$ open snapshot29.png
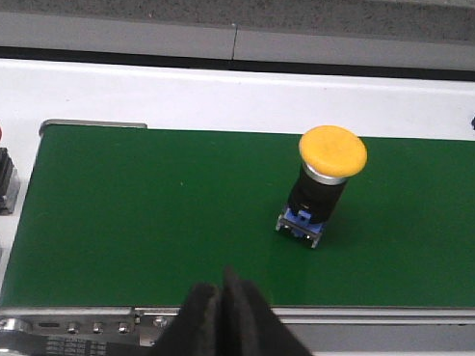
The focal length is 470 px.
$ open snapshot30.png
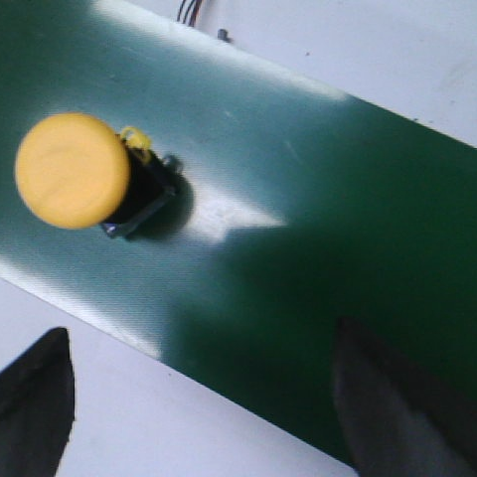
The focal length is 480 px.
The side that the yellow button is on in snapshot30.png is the left.
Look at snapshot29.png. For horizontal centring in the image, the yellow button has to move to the left.
